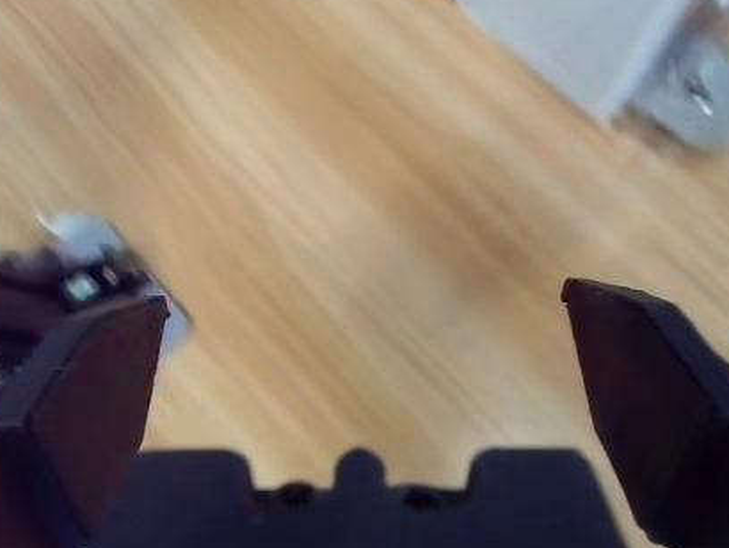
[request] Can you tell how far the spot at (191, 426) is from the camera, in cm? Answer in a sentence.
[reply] The depth of the spot at (191, 426) is 33.0 centimeters.
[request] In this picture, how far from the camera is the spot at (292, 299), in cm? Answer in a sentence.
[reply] From the lens, the spot at (292, 299) is about 33.8 centimeters away.
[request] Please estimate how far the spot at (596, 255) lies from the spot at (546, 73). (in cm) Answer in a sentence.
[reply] The distance from the spot at (596, 255) to the spot at (546, 73) is 11.5 centimeters.
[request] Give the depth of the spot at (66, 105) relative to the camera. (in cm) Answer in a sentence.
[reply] The depth of the spot at (66, 105) is 39.7 centimeters.
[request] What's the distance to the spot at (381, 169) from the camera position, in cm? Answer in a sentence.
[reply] From the viewpoint of this photo, the spot at (381, 169) is 34.9 centimeters away.
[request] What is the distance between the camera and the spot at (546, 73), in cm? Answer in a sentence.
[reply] In camera coordinates, the spot at (546, 73) has a depth of 33.7 centimeters.
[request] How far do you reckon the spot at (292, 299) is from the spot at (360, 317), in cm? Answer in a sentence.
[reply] The distance from the spot at (292, 299) to the spot at (360, 317) is 4.6 centimeters.
